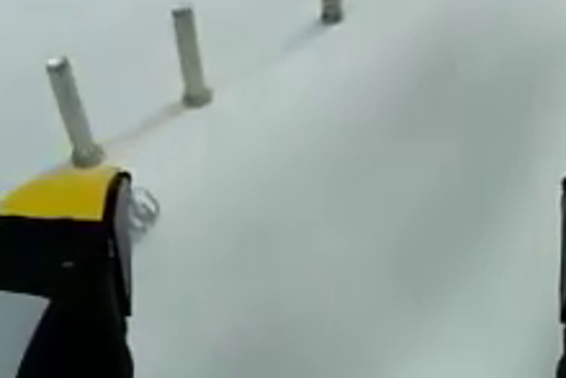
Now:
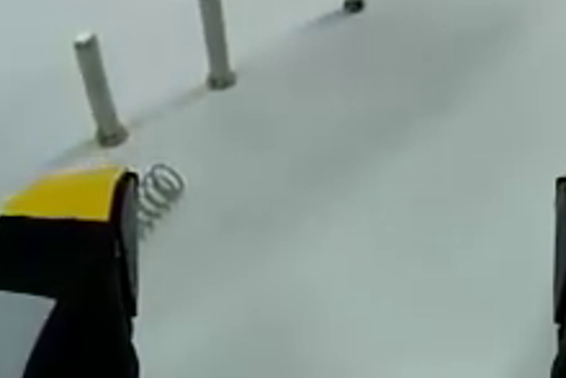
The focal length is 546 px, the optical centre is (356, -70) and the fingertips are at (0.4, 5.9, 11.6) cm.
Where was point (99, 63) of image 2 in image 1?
[72, 84]
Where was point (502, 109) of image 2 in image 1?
[486, 121]
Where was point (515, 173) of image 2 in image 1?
[503, 185]
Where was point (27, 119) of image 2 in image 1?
[2, 140]
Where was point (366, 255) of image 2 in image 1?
[350, 274]
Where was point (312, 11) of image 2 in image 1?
[289, 25]
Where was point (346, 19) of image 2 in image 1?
[324, 32]
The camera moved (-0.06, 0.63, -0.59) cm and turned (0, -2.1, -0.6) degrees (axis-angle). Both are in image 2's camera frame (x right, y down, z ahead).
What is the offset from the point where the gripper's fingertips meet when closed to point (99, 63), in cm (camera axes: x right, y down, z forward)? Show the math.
In image 1: (72, 84)
Lens distortion: too large to triangulate
Depth ≈ 22.6 cm
Right of the camera ≈ -11.8 cm
Down from the camera ≈ 6.1 cm
From the fingertips = (right, down, depth) − fingertips = (-11.8, 6.1, 22.6) − (0.4, 5.9, 11.6) = (-12.2, 0.2, 11.0) cm
Is that point where the fingertips would close? no
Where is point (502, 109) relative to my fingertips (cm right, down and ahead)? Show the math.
In image 1: (486, 121)
Lens distortion: too large to triangulate
Depth ≈ 26.2 cm
Right of the camera ≈ 7.5 cm
Down from the camera ≈ 9.2 cm
From the fingertips = (right, down, depth) − fingertips = (7.5, 9.2, 26.2) − (0.4, 5.9, 11.6) = (7.1, 3.3, 14.6) cm
Is that point where the fingertips would close? no
